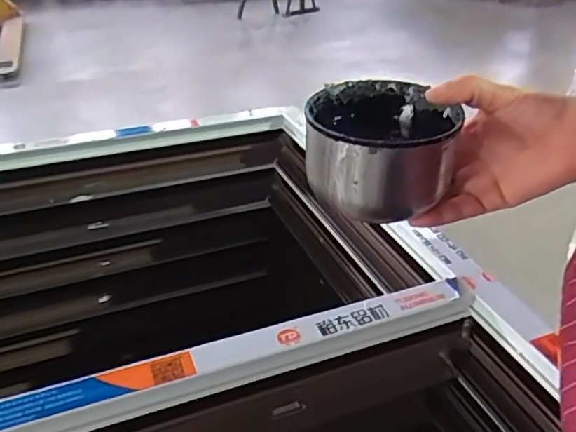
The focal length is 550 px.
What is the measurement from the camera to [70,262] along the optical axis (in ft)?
2.615

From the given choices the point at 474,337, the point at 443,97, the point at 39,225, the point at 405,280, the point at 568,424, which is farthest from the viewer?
the point at 39,225

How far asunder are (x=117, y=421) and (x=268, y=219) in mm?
545

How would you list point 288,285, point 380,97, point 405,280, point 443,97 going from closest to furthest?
point 443,97, point 380,97, point 405,280, point 288,285

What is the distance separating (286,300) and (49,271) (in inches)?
14.97

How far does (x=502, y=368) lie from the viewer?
45.4 centimetres

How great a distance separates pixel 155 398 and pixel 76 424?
51mm

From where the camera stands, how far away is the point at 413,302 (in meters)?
0.440

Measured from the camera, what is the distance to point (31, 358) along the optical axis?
2.755 feet

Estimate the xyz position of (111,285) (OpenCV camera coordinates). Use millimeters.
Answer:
(-269, 106, 841)

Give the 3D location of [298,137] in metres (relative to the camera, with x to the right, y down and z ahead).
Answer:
(0.016, -0.117, 0.824)

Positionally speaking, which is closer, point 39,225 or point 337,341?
point 337,341

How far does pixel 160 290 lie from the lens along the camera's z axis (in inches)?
34.42

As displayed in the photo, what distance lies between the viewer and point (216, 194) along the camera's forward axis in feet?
2.741

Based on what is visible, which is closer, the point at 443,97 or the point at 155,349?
the point at 443,97

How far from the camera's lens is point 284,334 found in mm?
407

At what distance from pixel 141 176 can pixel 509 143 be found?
52.1cm

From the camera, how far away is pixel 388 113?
0.416 metres

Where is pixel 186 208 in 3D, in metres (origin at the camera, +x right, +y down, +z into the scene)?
(-0.152, -0.011, 0.824)

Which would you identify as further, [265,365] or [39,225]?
[39,225]

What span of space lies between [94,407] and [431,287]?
26.9 centimetres

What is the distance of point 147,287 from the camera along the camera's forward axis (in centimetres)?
86.5

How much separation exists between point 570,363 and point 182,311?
71.0cm
